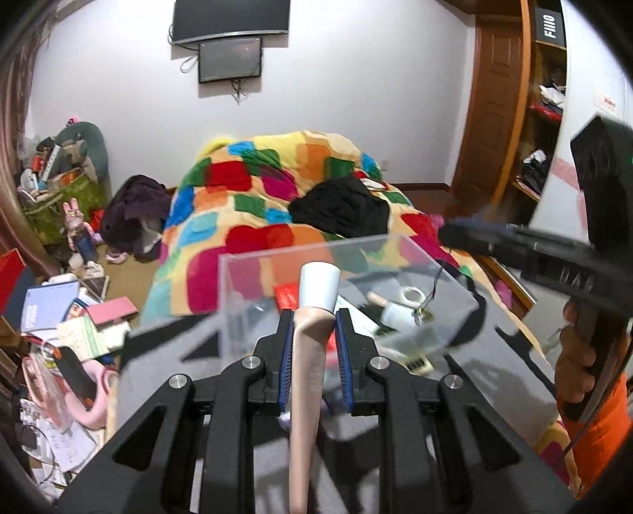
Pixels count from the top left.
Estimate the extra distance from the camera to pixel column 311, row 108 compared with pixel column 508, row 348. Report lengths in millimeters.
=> It's 1262mm farther away.
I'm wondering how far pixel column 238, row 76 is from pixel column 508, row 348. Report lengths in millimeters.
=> That's roughly 1709mm.
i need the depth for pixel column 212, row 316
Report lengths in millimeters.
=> Approximately 291mm.
